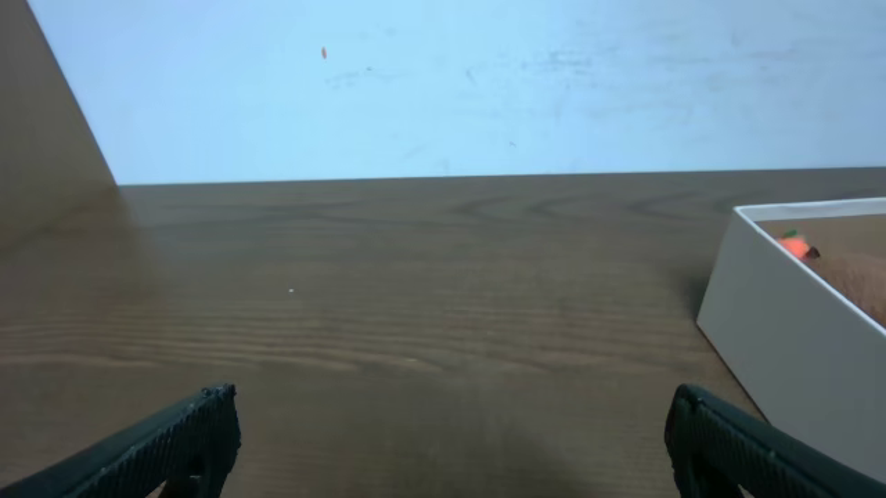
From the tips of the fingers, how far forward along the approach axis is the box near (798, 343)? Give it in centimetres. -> about 12.5 cm
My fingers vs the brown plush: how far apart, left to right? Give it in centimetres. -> right by 22.6 cm
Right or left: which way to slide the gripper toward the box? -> right
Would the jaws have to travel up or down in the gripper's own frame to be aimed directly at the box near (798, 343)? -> down
